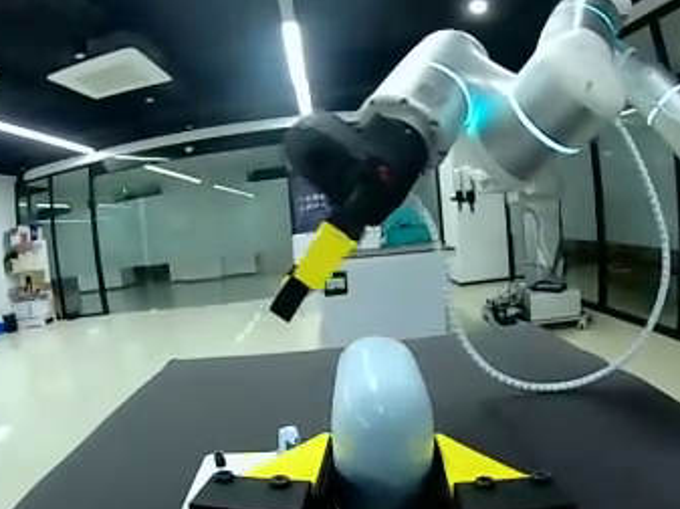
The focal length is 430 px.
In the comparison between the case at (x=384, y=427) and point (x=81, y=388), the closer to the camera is the case at (x=384, y=427).
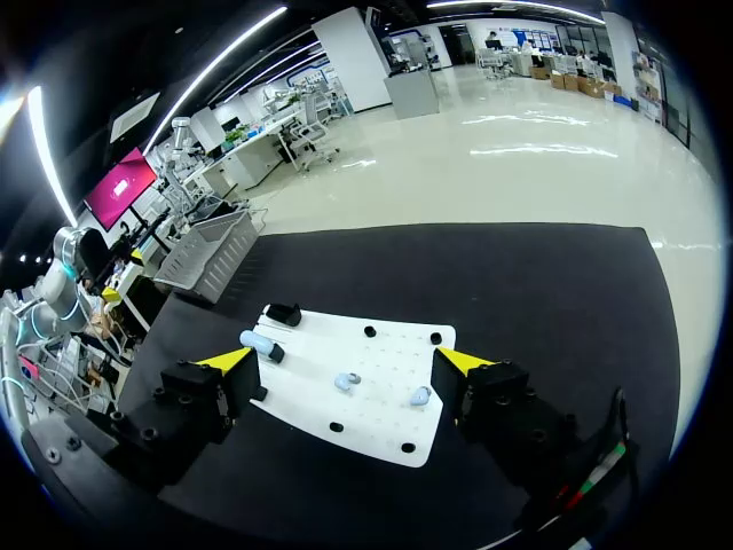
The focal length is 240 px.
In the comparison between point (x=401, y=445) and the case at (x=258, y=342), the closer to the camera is point (x=401, y=445).
